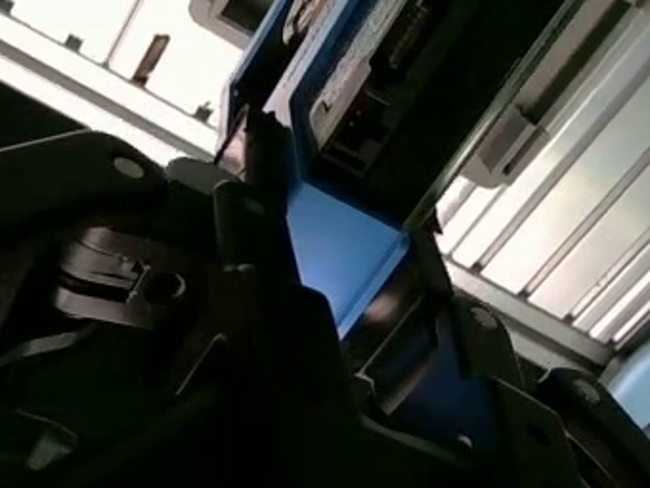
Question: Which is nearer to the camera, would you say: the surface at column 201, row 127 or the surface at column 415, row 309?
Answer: the surface at column 415, row 309

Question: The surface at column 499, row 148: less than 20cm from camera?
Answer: no

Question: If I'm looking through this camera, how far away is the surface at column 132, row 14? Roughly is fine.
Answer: 39cm

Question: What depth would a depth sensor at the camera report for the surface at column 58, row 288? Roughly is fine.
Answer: 10cm

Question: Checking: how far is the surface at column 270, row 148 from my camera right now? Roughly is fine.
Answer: 14cm

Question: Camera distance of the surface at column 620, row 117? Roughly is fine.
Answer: 45cm

